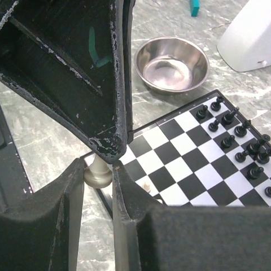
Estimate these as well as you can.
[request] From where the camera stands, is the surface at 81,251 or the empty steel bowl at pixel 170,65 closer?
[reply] The surface at 81,251
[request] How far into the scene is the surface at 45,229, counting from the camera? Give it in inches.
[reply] 2.1 in
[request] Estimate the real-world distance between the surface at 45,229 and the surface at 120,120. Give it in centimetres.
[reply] 7.2 cm
